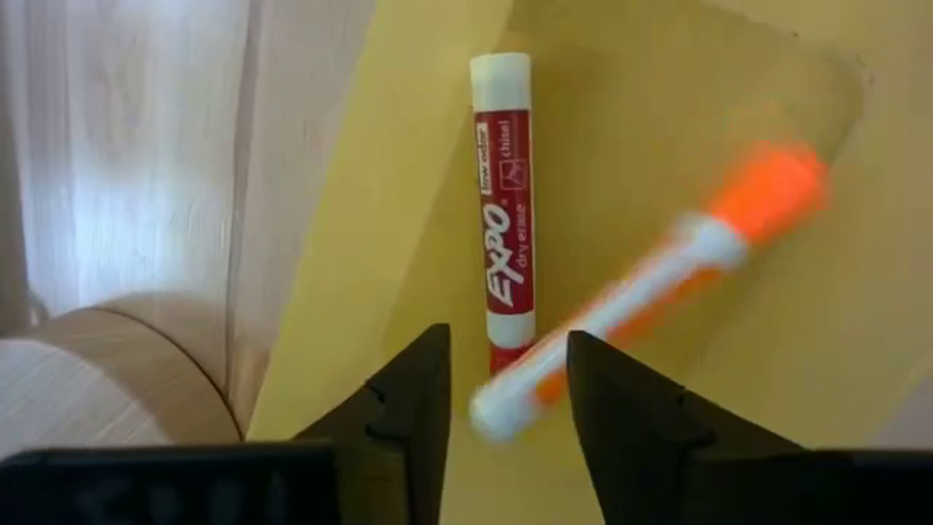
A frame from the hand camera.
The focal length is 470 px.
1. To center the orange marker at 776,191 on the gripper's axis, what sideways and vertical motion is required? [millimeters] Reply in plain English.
Move 92 mm right and 26 mm up.
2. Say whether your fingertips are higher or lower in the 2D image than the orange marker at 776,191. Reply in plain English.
In the 2D image, the fingertips appear lower than the orange marker at 776,191.
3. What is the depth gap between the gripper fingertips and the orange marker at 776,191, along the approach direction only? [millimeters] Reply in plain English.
Approx. 59 mm.
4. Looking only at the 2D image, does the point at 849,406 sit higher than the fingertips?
No.
